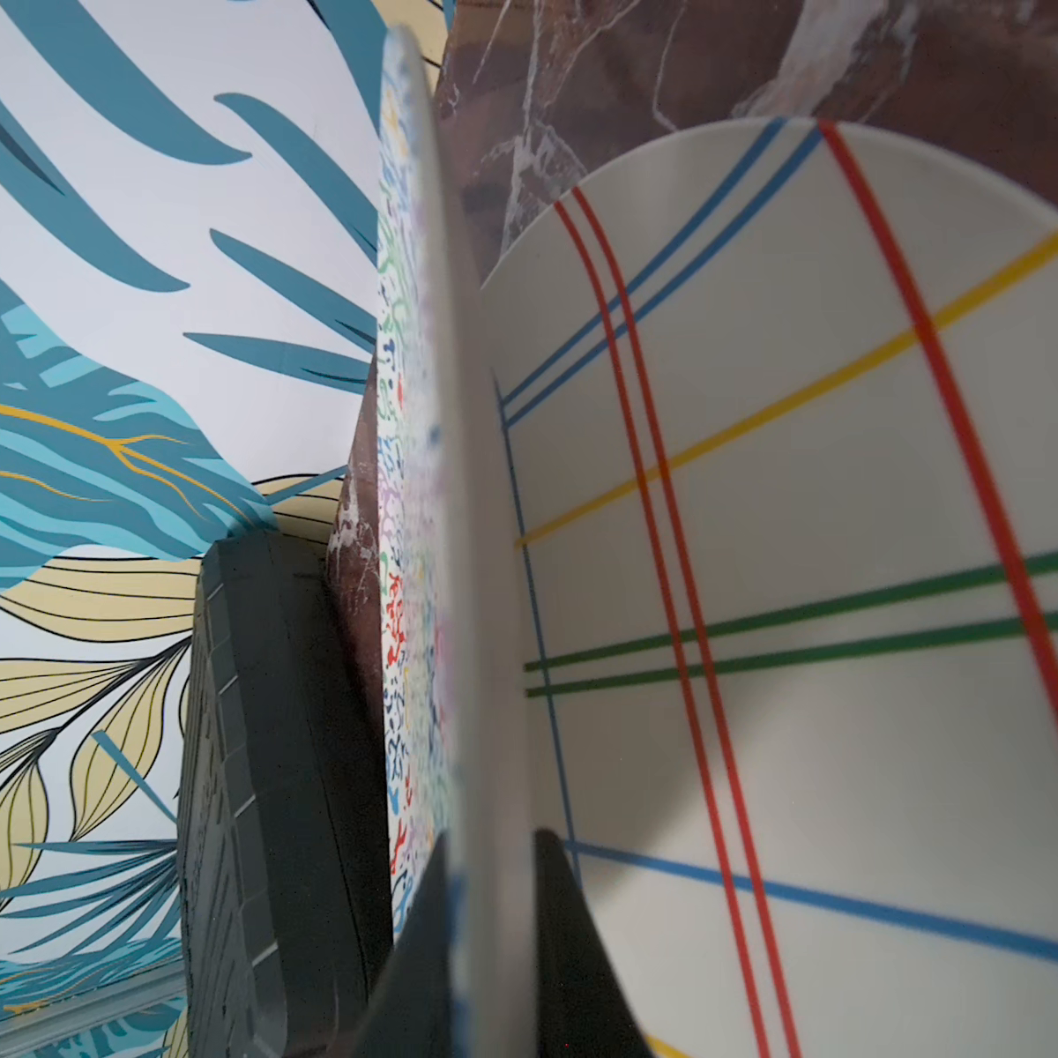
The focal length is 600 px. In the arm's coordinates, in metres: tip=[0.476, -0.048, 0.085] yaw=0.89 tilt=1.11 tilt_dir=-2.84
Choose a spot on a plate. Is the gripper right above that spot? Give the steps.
Plate: pixel (941, 614)
Going straight down, the gripper lands at: (761, 782)
Offset right in the picture ~ 0.036 m
Offset up in the picture ~ 0.037 m
Picture right, in the arm's axes = (cos(yaw), sin(yaw)) = (cos(0.89), sin(0.89)) = (0.629, 0.777)
Picture up, in the arm's axes = (-sin(yaw), cos(yaw)) = (-0.777, 0.629)
Move = offset right * picture right + offset up * picture up = 0.036 * (0.629, 0.777) + 0.037 * (-0.777, 0.629) = (-0.006, 0.051) m
Goal = tip + move = (0.476, -0.048) + (-0.006, 0.051) = (0.470, 0.003) m
Length of the move = sqrt((-0.006)**2 + 0.051**2) = 0.051 m
Lined up (within 0.02 m)? 0.051 >= 0.02, so no
